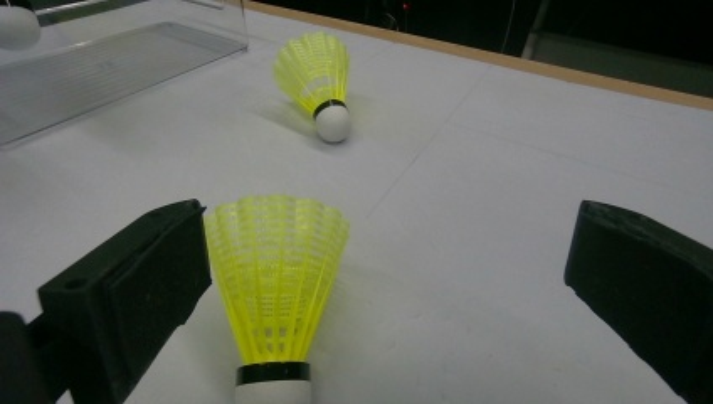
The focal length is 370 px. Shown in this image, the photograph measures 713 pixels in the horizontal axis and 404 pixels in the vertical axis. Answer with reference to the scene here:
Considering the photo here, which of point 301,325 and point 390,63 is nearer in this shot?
point 301,325

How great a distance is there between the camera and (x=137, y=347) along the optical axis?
62 millimetres

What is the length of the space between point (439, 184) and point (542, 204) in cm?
6.5

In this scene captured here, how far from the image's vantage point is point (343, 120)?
0.259 metres

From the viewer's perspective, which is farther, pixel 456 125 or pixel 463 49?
pixel 463 49

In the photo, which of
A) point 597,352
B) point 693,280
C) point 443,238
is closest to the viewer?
point 693,280

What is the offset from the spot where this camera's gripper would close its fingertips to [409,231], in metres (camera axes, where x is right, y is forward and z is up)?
(0.022, 0.096, -0.010)

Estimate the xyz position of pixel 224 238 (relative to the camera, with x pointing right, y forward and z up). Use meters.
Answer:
(-0.048, 0.133, -0.013)

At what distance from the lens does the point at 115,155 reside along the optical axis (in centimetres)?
25.3

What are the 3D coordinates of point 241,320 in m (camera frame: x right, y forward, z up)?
(-0.041, 0.129, -0.042)

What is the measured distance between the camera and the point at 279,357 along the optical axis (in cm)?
12.5

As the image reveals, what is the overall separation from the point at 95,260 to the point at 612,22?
1627mm

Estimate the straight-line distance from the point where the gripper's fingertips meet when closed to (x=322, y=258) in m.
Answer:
0.038

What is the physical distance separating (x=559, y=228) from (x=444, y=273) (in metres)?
0.083

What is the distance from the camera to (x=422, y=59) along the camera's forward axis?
1.322ft

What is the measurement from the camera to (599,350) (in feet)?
0.525

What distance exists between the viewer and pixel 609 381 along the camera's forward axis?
150 mm

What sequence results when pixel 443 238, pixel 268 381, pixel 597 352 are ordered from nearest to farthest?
pixel 268 381 → pixel 597 352 → pixel 443 238

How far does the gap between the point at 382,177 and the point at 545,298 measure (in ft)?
0.389

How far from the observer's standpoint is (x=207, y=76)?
1.158 feet

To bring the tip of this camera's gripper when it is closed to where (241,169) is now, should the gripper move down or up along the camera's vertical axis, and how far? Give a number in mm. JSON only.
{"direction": "up", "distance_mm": 28}

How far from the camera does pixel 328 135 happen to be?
26.3 cm

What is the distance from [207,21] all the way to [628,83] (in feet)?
1.434

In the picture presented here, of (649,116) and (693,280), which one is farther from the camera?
(649,116)

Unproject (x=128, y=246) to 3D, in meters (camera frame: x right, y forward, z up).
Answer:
(-0.040, 0.064, -0.008)

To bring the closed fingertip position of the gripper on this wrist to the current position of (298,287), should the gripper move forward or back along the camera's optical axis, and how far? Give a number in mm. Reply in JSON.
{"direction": "forward", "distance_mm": 20}

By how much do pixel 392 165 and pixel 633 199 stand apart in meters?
0.160
